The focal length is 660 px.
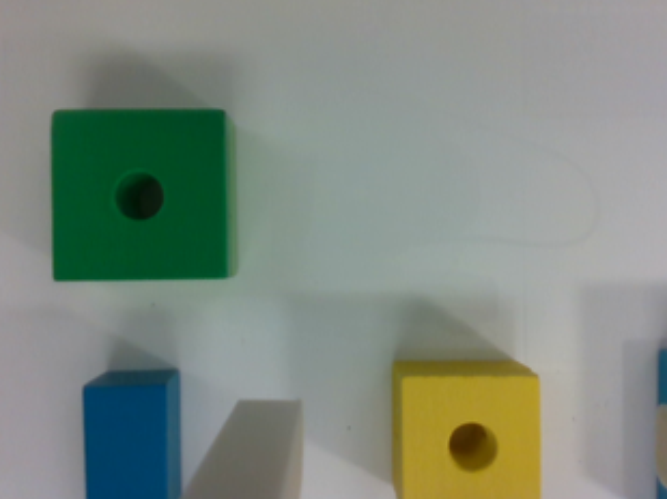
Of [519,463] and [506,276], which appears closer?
[519,463]

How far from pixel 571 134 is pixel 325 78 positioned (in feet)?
0.33

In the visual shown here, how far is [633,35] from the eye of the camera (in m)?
0.26

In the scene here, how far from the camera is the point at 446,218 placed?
0.26 m

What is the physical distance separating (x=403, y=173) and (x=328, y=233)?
0.04 m

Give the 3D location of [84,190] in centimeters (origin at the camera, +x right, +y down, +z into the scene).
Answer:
(-8.7, -2.1, 23.1)

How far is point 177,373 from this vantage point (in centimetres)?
26.0

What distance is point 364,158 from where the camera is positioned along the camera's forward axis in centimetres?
26.1

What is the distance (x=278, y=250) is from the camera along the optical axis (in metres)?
0.26

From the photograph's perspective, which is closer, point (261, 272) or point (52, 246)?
point (52, 246)

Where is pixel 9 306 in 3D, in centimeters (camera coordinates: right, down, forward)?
(-12.7, 2.2, 26.0)

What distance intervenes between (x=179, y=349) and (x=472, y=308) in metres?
0.12

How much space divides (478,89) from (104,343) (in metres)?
0.18

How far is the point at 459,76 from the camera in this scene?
26.0 cm

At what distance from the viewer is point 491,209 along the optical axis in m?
0.26

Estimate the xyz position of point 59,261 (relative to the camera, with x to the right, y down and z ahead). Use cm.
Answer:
(-9.6, 0.4, 23.2)

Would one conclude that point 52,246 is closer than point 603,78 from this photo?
Yes

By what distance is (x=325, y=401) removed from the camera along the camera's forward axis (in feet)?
0.87

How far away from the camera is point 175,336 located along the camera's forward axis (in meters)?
0.26

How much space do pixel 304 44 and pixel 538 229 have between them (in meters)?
0.12

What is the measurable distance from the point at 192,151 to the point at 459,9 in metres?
0.12
